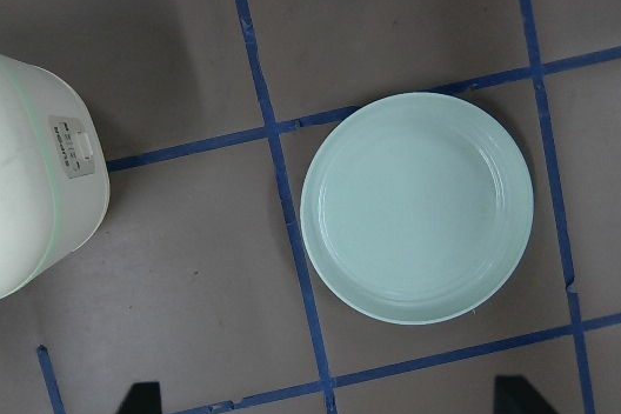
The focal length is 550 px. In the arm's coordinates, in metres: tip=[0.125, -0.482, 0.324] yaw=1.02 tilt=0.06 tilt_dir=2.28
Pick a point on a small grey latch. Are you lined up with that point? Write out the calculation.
Small grey latch: at (73, 146)
Going straight down, the gripper lands at: (291, 237)
Error right in the image: about -0.154 m
Error up in the image: about 0.083 m
Image right, in the arm's axes = (cos(yaw), sin(yaw)) = (cos(1.02), sin(1.02)) = (0.523, 0.852)
Image up, in the arm's axes = (-sin(yaw), cos(yaw)) = (-0.852, 0.523)
Move = error right * image right + error up * image up = -0.154 * (0.523, 0.852) + 0.083 * (-0.852, 0.523) = (-0.151, -0.088) m
Target = tip + move = (0.125, -0.482) + (-0.151, -0.088) = (-0.026, -0.570) m
Distance to move = sqrt((-0.151)^2 + (-0.088)^2) = 0.175 m
Lined up (within 0.02 m)? 0.175 >= 0.02, so no
